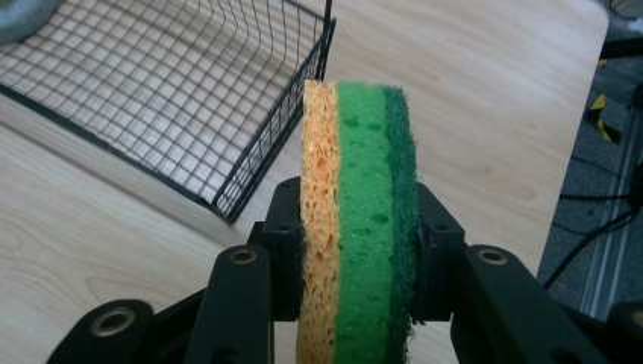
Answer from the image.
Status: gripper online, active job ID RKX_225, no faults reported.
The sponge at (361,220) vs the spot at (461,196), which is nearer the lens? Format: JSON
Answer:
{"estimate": "sponge at (361,220)"}
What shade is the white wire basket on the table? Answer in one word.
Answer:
Black
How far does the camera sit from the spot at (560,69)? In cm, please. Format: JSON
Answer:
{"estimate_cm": 32.1}
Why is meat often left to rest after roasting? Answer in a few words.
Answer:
To help it keep its juices
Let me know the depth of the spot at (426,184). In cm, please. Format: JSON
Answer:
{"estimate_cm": 27.0}
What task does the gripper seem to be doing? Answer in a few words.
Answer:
Holding or moving a sponge
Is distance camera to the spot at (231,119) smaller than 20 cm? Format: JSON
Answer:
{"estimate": false}
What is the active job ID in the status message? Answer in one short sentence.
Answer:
The active job ID is RKX_225.
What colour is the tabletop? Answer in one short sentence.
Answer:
The tabletop is a light wood colour.
